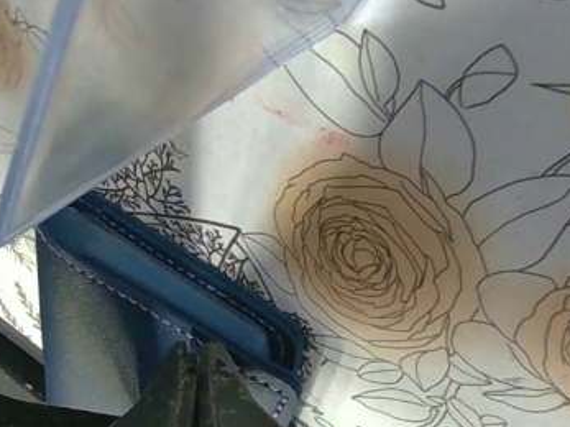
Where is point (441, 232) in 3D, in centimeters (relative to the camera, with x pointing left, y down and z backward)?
(-2.4, 0.3, -11.5)

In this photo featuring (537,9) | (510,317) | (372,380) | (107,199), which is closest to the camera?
(537,9)

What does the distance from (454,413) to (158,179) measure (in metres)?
0.07

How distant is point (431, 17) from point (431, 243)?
3.6cm

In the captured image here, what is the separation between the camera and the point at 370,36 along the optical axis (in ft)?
0.35

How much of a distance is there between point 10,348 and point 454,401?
190mm

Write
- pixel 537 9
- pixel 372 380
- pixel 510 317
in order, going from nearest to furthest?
pixel 537 9
pixel 510 317
pixel 372 380

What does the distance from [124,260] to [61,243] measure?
0.01 metres

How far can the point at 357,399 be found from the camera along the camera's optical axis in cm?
14.7

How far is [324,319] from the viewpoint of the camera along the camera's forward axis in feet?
0.46

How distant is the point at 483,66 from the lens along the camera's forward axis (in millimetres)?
99

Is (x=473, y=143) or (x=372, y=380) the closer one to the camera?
(x=473, y=143)

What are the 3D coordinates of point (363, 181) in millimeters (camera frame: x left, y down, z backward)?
(-12, -5, -119)

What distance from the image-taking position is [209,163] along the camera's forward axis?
0.14 meters

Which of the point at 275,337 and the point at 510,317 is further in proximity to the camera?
the point at 275,337

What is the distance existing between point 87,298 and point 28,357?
111mm

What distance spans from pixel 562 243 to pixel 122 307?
0.309ft

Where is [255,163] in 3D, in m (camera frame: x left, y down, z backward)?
(0.006, -0.009, -0.132)

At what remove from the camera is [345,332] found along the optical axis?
14.0 centimetres

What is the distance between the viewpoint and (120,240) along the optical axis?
15.8cm

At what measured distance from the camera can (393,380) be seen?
138mm

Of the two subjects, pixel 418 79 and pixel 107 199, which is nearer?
pixel 418 79

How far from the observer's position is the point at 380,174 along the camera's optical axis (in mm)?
117
